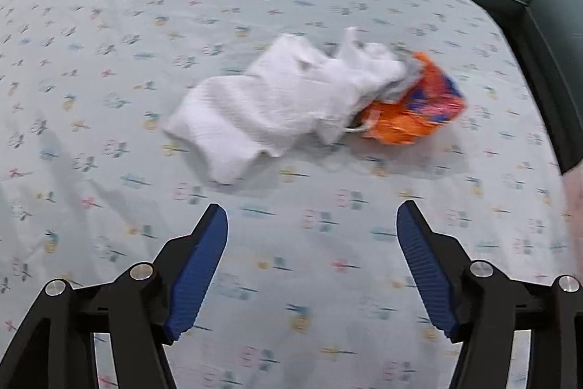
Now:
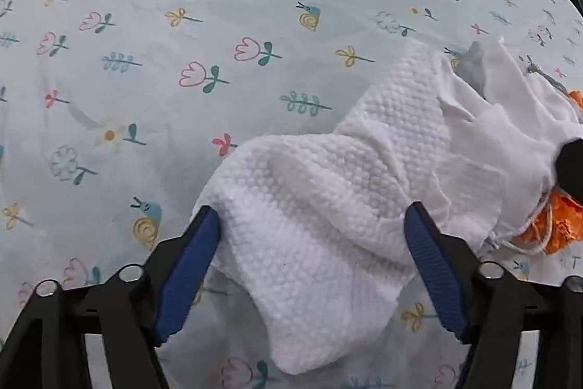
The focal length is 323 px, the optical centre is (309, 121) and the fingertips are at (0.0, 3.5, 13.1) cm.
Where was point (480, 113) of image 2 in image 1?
[325, 64]
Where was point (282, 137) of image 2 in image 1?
[215, 77]
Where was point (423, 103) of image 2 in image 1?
[286, 59]
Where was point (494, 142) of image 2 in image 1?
[327, 73]
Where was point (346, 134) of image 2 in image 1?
[246, 75]
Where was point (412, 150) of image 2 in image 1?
[279, 81]
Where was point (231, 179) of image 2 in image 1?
[192, 96]
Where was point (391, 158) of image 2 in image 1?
[268, 84]
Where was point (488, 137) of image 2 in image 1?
[323, 72]
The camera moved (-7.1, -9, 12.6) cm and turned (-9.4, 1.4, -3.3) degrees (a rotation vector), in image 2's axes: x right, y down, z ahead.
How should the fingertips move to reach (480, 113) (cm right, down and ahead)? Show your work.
In image 1: (325, 64)
Lens distortion: too large to triangulate
Estimated depth ≈ 13.7 cm
Right of the camera ≈ 8.0 cm
Down from the camera ≈ -0.4 cm
From the fingertips = (right, down, depth) − fingertips = (8.0, -0.4, 13.7) − (0.0, 3.5, 13.1) = (8.0, -3.9, 0.6) cm
Would closing now pinch that exact spot? no
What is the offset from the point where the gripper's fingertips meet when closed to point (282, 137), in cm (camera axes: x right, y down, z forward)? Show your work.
In image 1: (215, 77)
Lens distortion: small
Corrected for the turn = (215, 77) rotated by (9.4, -1.4, 3.3) degrees = (207, 15)
Disparity in y = 15 − 137 = -122 px
Pixels from centre = 15 − 121 = -106 px
Depth = (focal length × move down − pixels from centre × move ahead) ÷ disparity = (323 × (-9) − (-106) × 12.6) ÷ (-122) = (-2907 − (-1335.6)) ÷ (-122) = -1571.4 ÷ (-122) = 12.9 cm
Right of the camera = (x − centre x) × depth ÷ focal length = (282 − 309) × 12.9 ÷ 323 = -1.1 cm
Down from the camera = (y − centre y) × depth ÷ focal length = (137 − 121) × 12.9 ÷ 323 = 0.6 cm
From the fingertips = (right, down, depth) − fingertips = (-1.1, 0.6, 12.9) − (0.0, 3.5, 13.1) = (-1.1, -2.9, -0.2) cm
Would closing now pinch that exact spot? no
